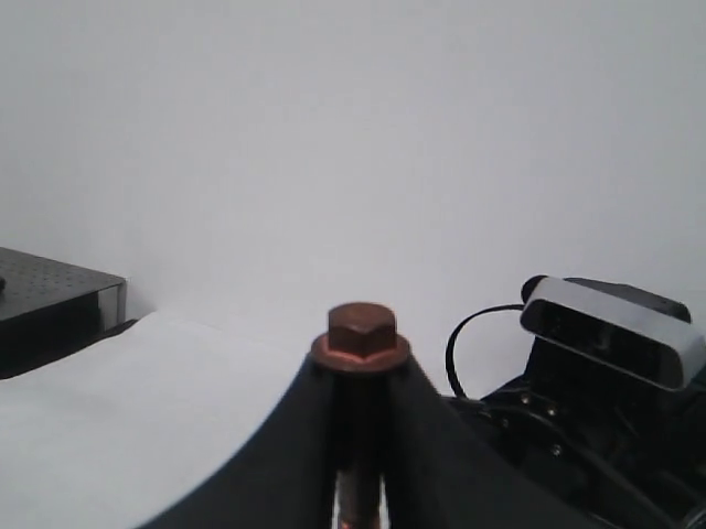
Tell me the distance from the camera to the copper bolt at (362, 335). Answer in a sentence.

In this image, the depth of the copper bolt at (362, 335) is roughly 10.4 centimeters.

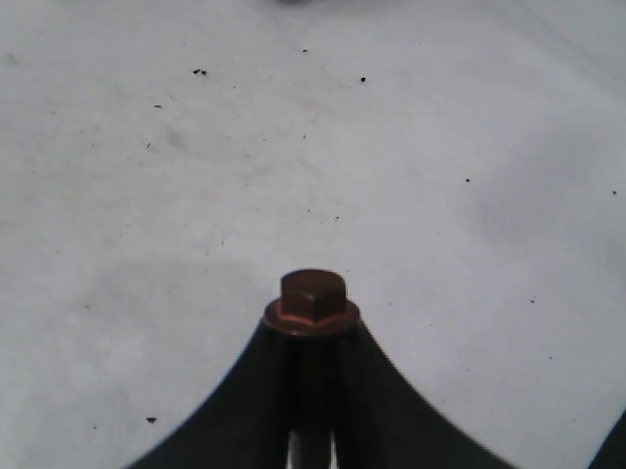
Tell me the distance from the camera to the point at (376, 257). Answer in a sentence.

In this image, the depth of the point at (376, 257) is roughly 27.4 centimeters.

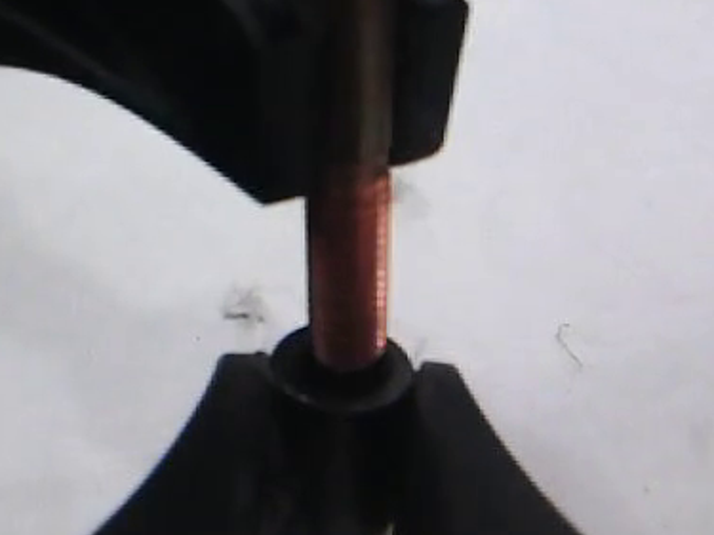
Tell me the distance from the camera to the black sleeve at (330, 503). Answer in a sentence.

In this image, the depth of the black sleeve at (330, 503) is roughly 11.5 centimeters.

